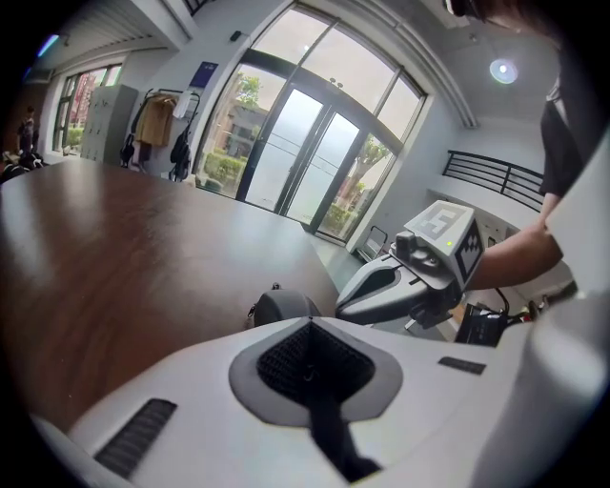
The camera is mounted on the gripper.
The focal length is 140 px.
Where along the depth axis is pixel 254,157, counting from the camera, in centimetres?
209.5cm
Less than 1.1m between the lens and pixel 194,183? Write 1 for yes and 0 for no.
0
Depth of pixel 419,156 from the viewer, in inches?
92.7in
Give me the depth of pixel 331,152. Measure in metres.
2.349m
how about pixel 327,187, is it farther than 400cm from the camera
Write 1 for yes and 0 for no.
0
